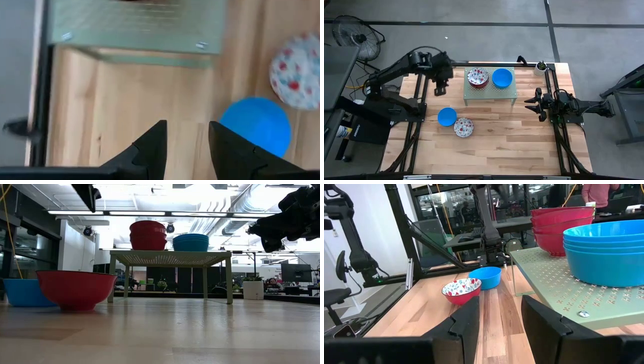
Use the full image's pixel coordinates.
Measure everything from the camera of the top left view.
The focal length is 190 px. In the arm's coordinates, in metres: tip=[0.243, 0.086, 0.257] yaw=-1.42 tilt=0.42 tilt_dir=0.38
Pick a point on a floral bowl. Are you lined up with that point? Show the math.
Floral bowl: at (308, 70)
Spot straight below the gripper: (193, 115)
Gap right in the image: about 0.198 m
Gap up in the image: about 0.078 m
Image right, in the arm's axes = (cos(yaw), sin(yaw)) = (cos(-1.42), sin(-1.42)) = (0.150, -0.989)
Image up, in the arm's axes = (-sin(yaw), cos(yaw)) = (0.989, 0.150)
Move = gap right * image right + gap up * image up = 0.198 * (0.150, -0.989) + 0.078 * (0.989, 0.150) = (0.107, -0.184) m
Target = tip + move = (0.243, 0.086) + (0.107, -0.184) = (0.350, -0.098) m
Length of the move = sqrt(0.107^2 + (-0.184)^2) = 0.213 m
Lined up (within 0.02 m)? 0.213 >= 0.02, so no
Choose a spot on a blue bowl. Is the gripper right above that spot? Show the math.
Blue bowl: at (256, 125)
Spot straight below the gripper: (193, 115)
Gap right in the image: about 0.116 m
Gap up in the image: about -0.018 m
Image right, in the arm's axes = (cos(yaw), sin(yaw)) = (cos(-1.42), sin(-1.42)) = (0.150, -0.989)
Image up, in the arm's axes = (-sin(yaw), cos(yaw)) = (0.989, 0.150)
Move = gap right * image right + gap up * image up = 0.116 * (0.150, -0.989) + (-0.018) * (0.989, 0.150) = (0.000, -0.117) m
Target = tip + move = (0.243, 0.086) + (0.000, -0.117) = (0.243, -0.031) m
Length of the move = sqrt(0.000^2 + (-0.117)^2) = 0.117 m
Lined up (within 0.02 m)? 0.117 >= 0.02, so no
